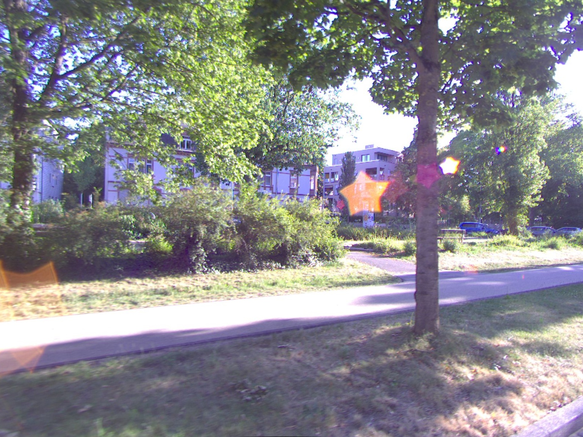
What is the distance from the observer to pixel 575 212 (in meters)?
47.4

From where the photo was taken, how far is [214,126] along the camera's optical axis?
8.63 m

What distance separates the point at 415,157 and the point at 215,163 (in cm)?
805

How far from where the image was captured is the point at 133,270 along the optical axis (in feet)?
23.0

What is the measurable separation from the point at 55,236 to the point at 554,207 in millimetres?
58516

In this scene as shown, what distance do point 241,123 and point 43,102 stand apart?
3.55m

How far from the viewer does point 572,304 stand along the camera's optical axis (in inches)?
249

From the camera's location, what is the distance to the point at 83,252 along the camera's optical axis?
7085mm

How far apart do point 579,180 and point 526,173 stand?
90.1 feet

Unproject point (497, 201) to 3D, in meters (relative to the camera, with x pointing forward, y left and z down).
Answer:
(33.76, -19.14, -1.51)

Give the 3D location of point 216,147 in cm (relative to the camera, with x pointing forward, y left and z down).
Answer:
(1044, 221, -200)

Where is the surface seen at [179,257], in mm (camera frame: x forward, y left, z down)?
(8201, 2589, 862)

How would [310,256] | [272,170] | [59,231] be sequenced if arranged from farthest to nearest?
1. [272,170]
2. [310,256]
3. [59,231]

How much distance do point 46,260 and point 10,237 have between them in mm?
780

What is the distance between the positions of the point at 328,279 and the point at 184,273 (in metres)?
2.97

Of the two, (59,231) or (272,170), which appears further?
(272,170)

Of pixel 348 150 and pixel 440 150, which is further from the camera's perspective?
pixel 348 150

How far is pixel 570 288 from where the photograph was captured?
308 inches

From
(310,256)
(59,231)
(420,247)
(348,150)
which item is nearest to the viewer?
(420,247)

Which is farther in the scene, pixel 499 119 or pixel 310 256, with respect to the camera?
pixel 310 256

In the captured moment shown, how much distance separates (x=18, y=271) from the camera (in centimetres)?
643

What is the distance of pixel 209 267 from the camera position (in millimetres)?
7931

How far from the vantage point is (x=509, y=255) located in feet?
44.3
